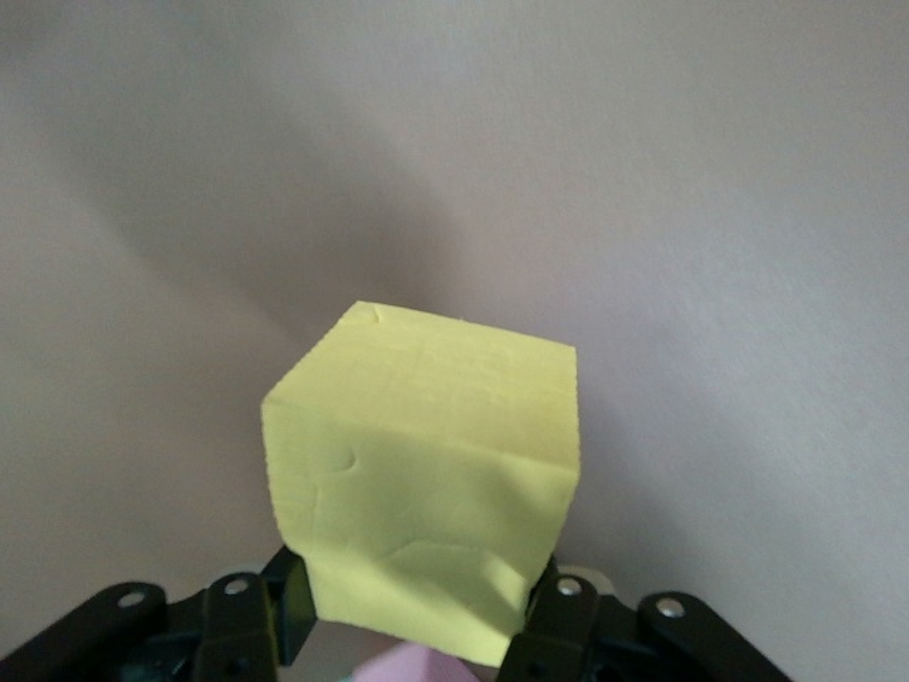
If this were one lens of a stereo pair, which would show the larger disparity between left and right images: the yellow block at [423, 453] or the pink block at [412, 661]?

the yellow block

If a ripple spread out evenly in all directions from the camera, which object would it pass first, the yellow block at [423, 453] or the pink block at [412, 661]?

the yellow block

